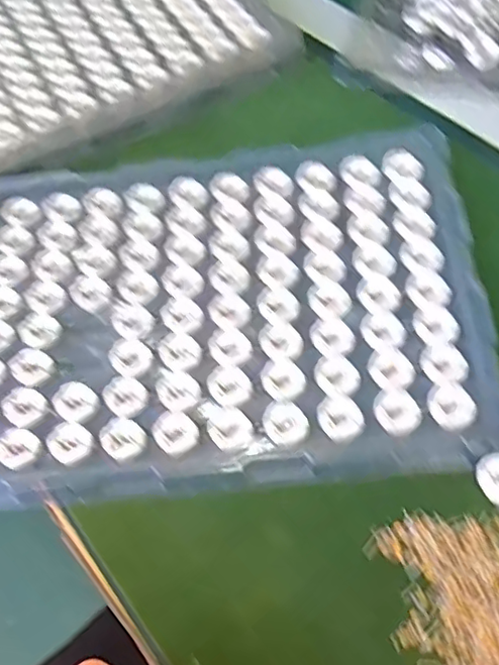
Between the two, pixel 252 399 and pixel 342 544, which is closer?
pixel 342 544

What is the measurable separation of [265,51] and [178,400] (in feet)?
1.06

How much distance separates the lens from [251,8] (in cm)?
56.6

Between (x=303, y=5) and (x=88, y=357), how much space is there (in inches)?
13.42

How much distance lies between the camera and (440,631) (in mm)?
279

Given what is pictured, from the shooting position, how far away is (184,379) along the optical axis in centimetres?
37.5

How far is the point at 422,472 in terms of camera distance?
0.32 m

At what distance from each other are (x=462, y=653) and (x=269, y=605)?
3.77 inches

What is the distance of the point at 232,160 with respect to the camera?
0.47 meters

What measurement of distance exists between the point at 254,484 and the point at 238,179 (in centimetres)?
23.5

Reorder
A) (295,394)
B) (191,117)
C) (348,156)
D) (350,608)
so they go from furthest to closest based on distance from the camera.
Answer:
(191,117) > (348,156) > (295,394) > (350,608)

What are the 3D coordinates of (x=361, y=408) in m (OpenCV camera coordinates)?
(0.064, 0.044, 0.347)

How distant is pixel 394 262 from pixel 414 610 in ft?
0.71

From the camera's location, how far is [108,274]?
0.43 m

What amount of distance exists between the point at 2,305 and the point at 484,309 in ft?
1.04

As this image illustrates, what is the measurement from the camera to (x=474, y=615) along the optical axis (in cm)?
27.8

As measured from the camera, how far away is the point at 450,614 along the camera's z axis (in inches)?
11.09

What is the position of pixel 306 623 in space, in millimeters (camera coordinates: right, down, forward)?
(28, 145, 296)

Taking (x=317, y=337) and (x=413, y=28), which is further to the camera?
(x=413, y=28)

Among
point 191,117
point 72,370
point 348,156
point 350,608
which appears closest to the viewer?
point 350,608

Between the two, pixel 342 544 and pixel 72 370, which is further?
pixel 72 370

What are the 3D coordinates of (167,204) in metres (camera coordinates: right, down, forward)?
(-0.059, -0.092, 0.469)

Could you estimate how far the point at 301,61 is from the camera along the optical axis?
0.53m
